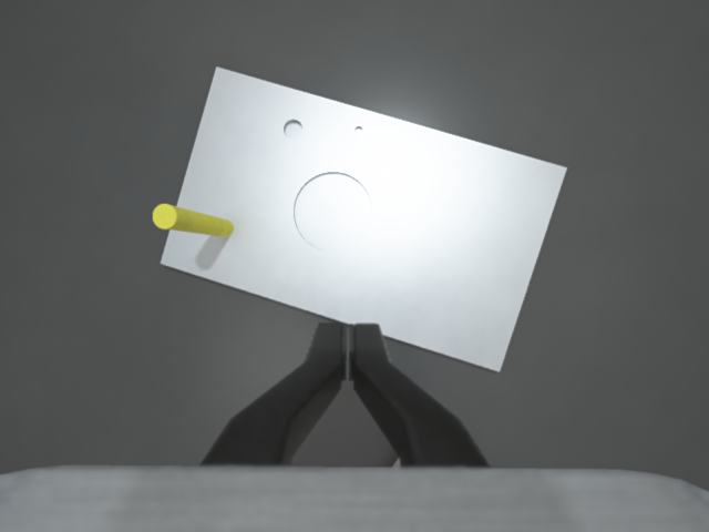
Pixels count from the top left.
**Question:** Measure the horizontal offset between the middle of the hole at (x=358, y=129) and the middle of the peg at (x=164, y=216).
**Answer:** 91 mm

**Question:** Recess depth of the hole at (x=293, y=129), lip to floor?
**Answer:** 4 mm

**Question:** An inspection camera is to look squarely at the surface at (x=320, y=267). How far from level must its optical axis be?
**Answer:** 90 deg

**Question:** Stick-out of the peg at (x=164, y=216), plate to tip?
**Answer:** 56 mm

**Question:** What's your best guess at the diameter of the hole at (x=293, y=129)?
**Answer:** 11 mm

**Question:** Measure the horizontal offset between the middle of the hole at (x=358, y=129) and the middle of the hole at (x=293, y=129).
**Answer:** 36 mm

